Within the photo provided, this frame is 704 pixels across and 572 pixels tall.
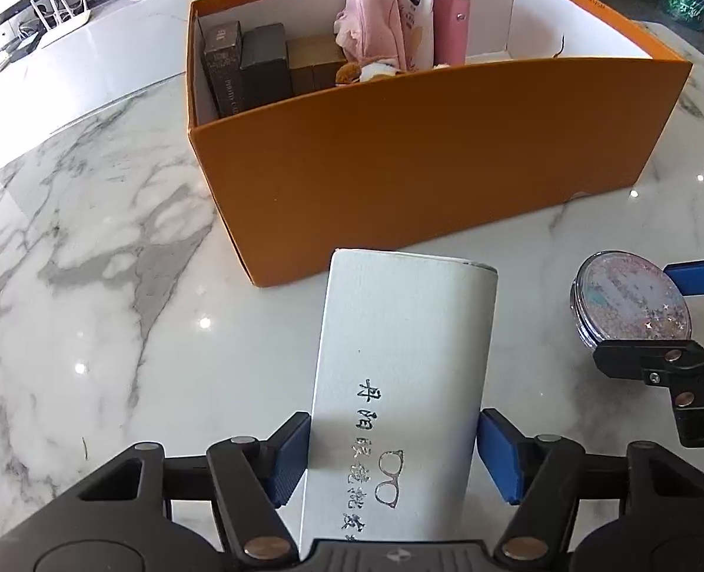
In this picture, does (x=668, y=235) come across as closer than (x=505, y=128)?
No

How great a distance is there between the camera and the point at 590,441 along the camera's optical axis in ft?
0.638

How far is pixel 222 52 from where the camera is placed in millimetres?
272

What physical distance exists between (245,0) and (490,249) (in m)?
0.273

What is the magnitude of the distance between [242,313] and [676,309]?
0.242m

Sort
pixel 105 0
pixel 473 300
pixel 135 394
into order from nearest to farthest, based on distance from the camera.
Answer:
pixel 473 300 → pixel 135 394 → pixel 105 0

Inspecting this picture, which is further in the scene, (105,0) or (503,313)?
(105,0)

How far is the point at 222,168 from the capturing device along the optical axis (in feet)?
0.600

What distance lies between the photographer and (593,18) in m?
0.260

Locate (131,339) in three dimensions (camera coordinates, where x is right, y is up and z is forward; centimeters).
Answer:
(-14.1, -3.2, 25.5)

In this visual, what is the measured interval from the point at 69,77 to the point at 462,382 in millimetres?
1554

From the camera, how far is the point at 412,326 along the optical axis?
0.136 meters

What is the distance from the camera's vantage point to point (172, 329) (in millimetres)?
255

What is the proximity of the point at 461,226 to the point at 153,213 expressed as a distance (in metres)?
0.227

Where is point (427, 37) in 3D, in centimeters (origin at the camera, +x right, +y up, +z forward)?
(5.3, 19.1, 29.5)

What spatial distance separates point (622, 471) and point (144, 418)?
0.235 meters

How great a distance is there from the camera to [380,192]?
0.225 m

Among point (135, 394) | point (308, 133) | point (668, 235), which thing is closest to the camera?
point (308, 133)

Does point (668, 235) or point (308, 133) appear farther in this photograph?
point (668, 235)

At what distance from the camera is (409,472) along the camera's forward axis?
0.130m

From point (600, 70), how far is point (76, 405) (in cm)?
36.4

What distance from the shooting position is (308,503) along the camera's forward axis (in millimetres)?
135

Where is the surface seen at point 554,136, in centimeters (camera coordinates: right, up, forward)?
(11.4, 8.8, 22.5)
